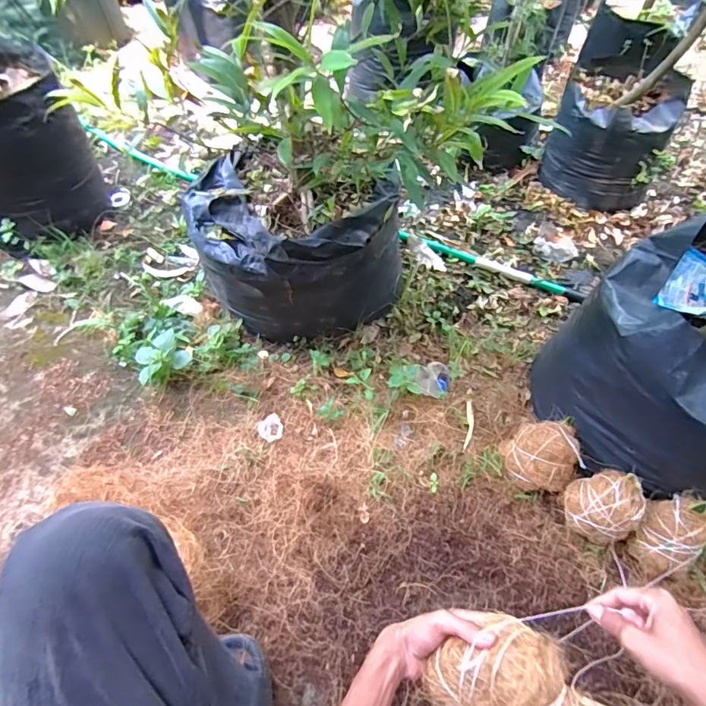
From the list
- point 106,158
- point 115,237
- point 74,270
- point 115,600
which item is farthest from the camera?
point 106,158

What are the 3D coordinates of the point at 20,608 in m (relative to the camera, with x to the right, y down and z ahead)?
(-0.198, 0.152, 0.266)

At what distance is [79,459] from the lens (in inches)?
28.23

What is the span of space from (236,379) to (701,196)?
1.318m

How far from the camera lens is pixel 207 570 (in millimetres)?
561

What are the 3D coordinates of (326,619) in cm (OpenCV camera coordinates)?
(-3.4, 35.0, 58.7)

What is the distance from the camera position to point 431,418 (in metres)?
0.752

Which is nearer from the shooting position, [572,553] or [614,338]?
[614,338]

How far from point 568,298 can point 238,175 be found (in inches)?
28.40

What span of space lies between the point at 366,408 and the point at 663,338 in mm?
423

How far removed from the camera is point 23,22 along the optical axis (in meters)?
1.579

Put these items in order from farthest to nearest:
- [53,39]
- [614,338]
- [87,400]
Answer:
1. [53,39]
2. [87,400]
3. [614,338]

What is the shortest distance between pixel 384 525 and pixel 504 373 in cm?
36.3

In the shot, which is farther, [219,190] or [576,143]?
[576,143]

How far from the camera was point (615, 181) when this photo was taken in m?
1.086

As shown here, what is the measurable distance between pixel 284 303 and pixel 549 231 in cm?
75.2

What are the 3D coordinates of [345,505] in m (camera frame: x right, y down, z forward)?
(-0.011, 0.223, 0.650)

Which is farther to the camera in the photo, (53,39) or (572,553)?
(53,39)

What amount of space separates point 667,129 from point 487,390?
767mm

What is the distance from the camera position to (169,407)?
2.525 feet

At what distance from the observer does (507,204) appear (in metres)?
1.188

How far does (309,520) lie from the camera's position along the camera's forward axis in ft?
2.064

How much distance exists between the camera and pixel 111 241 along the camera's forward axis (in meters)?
1.089
